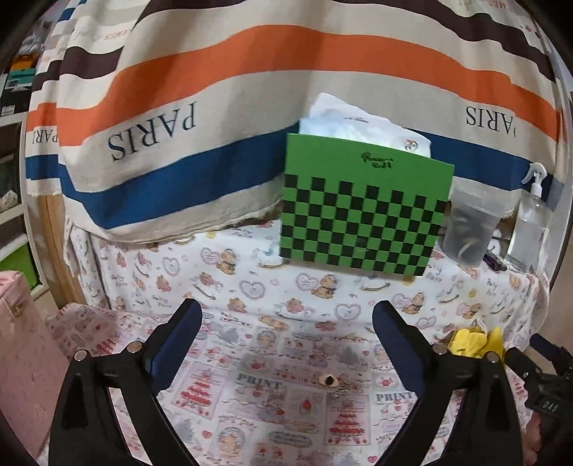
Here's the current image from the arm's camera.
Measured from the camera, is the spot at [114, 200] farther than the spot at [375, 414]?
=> Yes
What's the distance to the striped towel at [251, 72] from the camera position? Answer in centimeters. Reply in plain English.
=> Estimated at 18.9 cm.
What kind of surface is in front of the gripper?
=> A surface covered with a patterned cloth
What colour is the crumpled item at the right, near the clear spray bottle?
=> Yellow
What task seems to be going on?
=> The gripper seems to be reaching toward a small object lying on the cloth, perhaps to pick it up.
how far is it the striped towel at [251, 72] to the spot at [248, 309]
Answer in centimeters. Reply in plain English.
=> Best guess: 31.0 cm.
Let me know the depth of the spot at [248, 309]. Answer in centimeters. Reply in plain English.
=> Depth: 30.6 cm.
